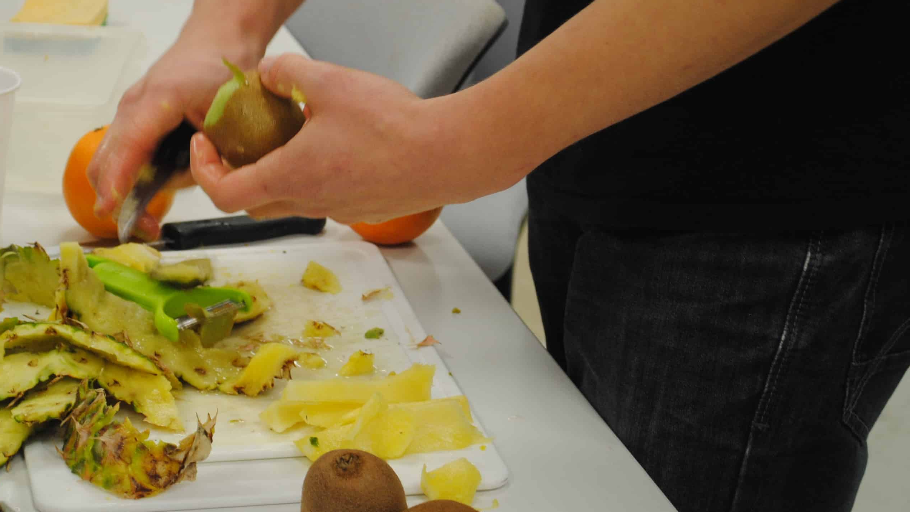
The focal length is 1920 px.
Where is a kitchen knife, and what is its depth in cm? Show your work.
Pixel: (226, 231)
Opposite edges: (84, 245), (326, 222)
Size in pixels = sqrt((326 - 84)**2 + (245 - 222)**2) = 243 px
True size ~ 15.6 cm
Depth = focal length * true size / size in pixels = 1920 * 15.6 / 243 = 123.3 cm
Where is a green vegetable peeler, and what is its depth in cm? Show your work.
Pixel: (174, 302)
Opposite edges: (87, 263), (234, 323)
Size in pixels = sqrt((234 - 87)**2 + (323 - 263)**2) = 159 px
True size ~ 9.3 cm
Depth = focal length * true size / size in pixels = 1920 * 9.3 / 159 = 112.3 cm
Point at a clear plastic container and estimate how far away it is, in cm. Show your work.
Pixel: (57, 89)
Opposite edges: (13, 189), (84, 27)
Size in pixels = sqrt((84 - 13)**2 + (189 - 27)**2) = 177 px
True size ~ 13.4 cm
Depth = focal length * true size / size in pixels = 1920 * 13.4 / 177 = 145.4 cm
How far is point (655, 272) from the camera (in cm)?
110.3
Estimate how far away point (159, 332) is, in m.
1.105
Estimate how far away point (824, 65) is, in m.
1.048
